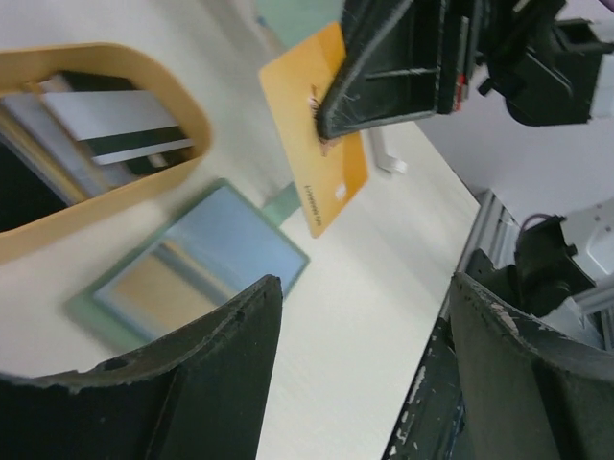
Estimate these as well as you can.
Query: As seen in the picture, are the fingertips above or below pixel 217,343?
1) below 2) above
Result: 2
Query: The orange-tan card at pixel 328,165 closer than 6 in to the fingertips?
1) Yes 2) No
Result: 1
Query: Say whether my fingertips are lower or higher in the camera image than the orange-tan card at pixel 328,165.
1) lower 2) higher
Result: 1
